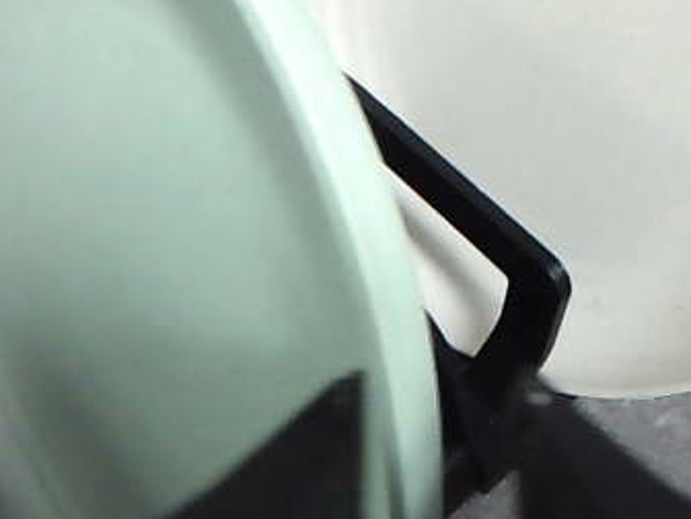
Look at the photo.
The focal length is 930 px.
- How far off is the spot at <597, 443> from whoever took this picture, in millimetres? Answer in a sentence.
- The distance between the lens and the spot at <597, 443> is 105 mm.
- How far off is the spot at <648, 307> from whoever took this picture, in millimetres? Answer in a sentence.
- The distance between the lens and the spot at <648, 307> is 232 mm.
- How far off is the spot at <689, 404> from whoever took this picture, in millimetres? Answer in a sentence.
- The distance between the lens and the spot at <689, 404> is 284 mm.
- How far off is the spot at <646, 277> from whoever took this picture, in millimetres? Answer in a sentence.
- The distance between the lens and the spot at <646, 277> is 232 mm.
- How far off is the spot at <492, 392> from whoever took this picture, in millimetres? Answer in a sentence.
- The distance between the lens and the spot at <492, 392> is 254 mm.
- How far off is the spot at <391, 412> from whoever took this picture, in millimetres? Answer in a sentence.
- The distance between the lens and the spot at <391, 412> is 133 mm.
